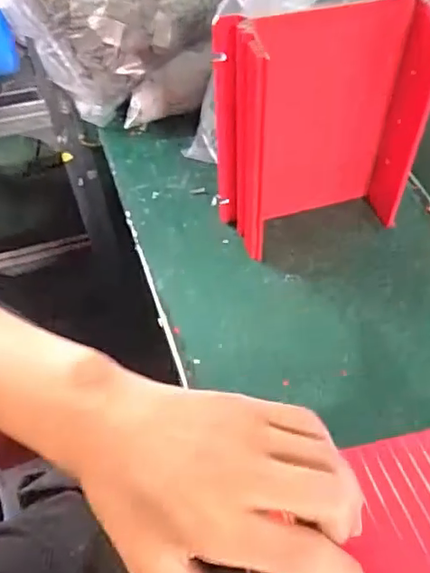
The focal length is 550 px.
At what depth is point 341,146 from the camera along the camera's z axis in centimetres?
44.5

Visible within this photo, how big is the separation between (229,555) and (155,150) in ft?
1.450

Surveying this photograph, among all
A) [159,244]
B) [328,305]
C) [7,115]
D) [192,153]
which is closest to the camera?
[328,305]

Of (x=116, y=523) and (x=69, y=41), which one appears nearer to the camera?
(x=116, y=523)

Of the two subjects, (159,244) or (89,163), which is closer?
(159,244)

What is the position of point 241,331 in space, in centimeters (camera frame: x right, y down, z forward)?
(2.2, 3.6, 45.2)

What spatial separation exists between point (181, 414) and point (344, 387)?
20.6cm

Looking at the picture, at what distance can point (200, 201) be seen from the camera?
0.539m

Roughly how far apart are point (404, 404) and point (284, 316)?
0.383 ft

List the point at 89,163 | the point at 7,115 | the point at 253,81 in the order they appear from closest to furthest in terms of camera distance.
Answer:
1. the point at 253,81
2. the point at 7,115
3. the point at 89,163

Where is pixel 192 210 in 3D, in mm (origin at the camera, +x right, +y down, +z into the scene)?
(-20, -74, 534)

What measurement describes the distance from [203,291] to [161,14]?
297 mm

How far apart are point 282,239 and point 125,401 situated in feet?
0.931

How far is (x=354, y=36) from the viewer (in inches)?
13.60

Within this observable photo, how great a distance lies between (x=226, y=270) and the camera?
0.485 m

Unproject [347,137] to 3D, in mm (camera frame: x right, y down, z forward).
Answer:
(107, -121, 437)

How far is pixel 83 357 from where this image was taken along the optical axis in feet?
0.937

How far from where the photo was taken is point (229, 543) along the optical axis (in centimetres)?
22.9

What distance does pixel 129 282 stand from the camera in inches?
36.66

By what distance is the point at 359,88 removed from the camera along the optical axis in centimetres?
38.9

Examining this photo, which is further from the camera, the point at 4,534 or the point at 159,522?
the point at 4,534

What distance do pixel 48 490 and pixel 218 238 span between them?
30.2 cm

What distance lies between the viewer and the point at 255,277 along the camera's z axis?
0.478 metres
